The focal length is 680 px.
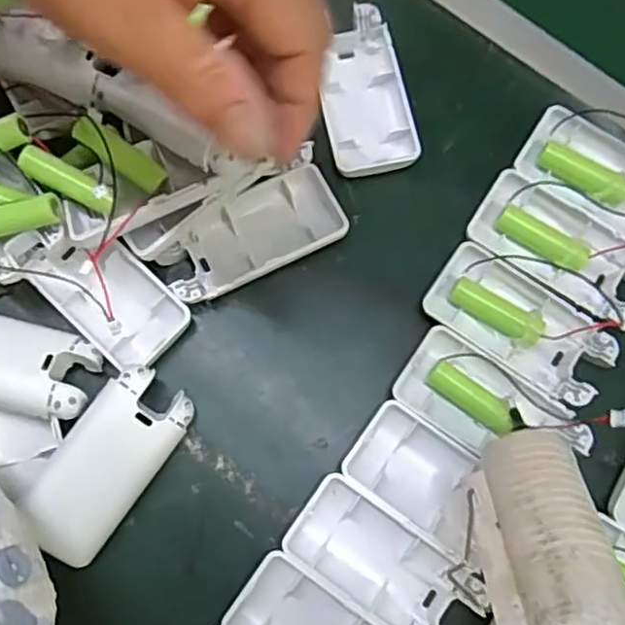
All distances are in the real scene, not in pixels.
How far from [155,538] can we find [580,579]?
0.194 m

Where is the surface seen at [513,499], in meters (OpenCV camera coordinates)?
(0.081, 0.075, 0.272)

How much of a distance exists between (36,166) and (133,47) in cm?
14.3

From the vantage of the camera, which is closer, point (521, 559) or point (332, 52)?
point (521, 559)

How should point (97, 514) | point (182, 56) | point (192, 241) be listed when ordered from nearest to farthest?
1. point (182, 56)
2. point (97, 514)
3. point (192, 241)

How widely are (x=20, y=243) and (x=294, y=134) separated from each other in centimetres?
16.6

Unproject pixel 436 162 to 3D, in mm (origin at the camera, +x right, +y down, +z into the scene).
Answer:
(68, -82, 378)

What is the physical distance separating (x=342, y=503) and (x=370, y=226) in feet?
0.479

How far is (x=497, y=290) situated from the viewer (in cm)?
35.5

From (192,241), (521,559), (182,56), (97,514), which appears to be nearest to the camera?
(182,56)

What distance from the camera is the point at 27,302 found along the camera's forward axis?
0.350 m

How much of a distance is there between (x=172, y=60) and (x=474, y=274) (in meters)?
0.204

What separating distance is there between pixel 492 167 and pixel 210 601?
10.43 inches

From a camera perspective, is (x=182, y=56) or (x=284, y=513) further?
(x=284, y=513)

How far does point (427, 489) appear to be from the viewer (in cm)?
33.5

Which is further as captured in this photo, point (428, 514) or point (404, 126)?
point (404, 126)

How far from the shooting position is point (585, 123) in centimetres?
36.8

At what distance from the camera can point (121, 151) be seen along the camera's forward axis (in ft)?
1.075

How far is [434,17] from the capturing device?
0.403 metres

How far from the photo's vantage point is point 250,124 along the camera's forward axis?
8.34 inches

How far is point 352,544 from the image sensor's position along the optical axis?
326 mm

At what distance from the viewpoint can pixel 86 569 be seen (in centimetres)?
31.7

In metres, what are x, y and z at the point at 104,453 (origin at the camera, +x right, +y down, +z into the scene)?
(-0.098, 0.066, 0.313)
